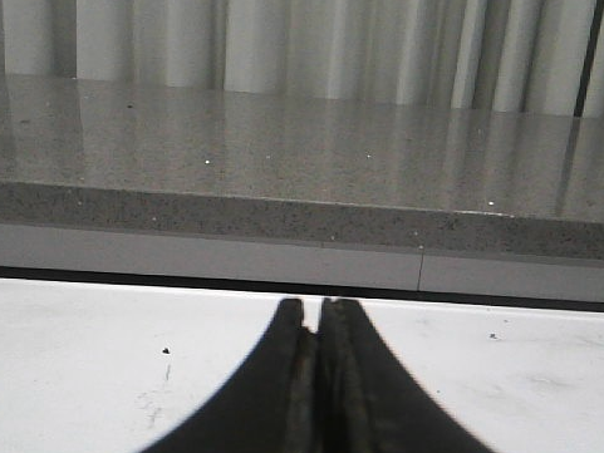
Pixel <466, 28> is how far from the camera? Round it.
Somewhere near 112 cm.
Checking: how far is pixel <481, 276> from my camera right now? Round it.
Its depth is about 60 cm.
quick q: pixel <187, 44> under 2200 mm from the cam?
Yes
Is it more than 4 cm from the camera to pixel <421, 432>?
Yes
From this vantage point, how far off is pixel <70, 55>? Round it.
115 cm.
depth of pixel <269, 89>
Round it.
It's about 117 cm away.
